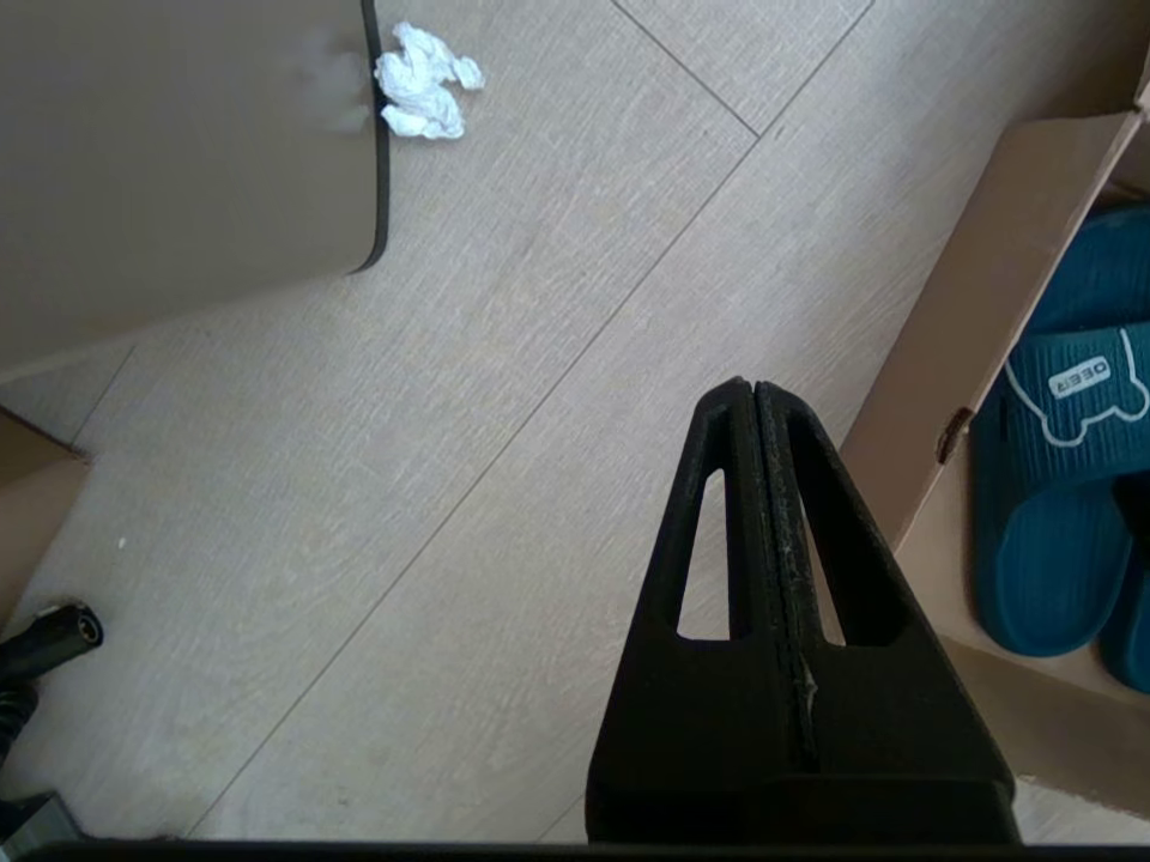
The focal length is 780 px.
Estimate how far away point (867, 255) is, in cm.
46.7
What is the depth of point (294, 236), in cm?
34.8
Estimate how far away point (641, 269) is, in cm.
46.5
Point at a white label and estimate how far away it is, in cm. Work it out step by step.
Pixel: (1085, 375)
Edge pixels: (1050, 390), (1109, 365)
Span in pixels = √((1109 - 1050)² + (390 - 365)²) = 64 px
Real span ≈ 3.3 cm
Depth = focal length · real span / span in pixels = 780 · 3.3 / 64 = 40.2 cm
